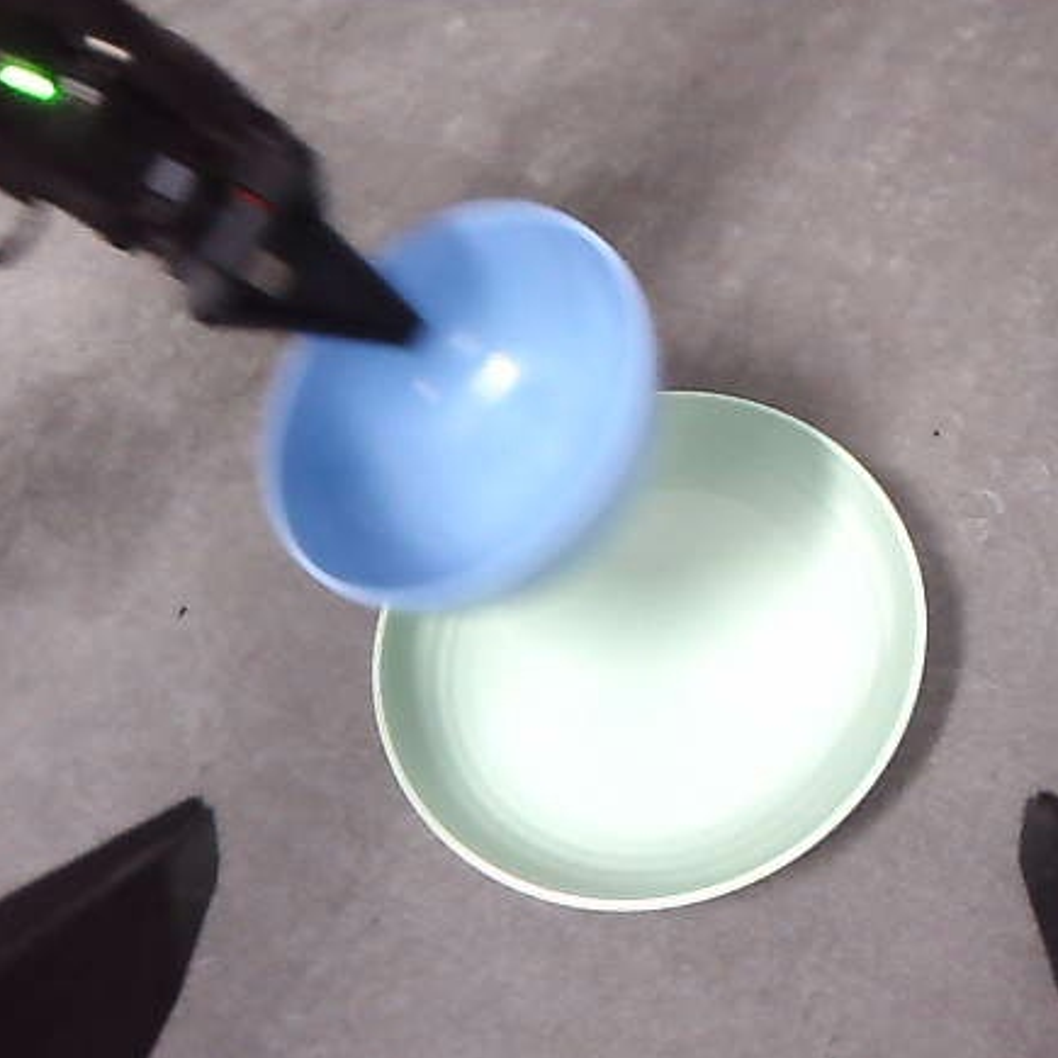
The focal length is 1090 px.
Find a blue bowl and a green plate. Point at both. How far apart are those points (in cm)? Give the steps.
Blue bowl: at (439, 468), depth ≈ 39.4 cm
Green plate: at (643, 730), depth ≈ 39.3 cm
Offset across the image ≈ 12.0 cm
Depth offset = 39.4 − 39.3 = 0.1 cm
Distance = √(offset across the image² + depth offset²) = √(12.0² + 0.1²) = 12.0 cm
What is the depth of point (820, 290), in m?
0.471
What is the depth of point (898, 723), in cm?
35.4
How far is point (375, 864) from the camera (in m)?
0.396
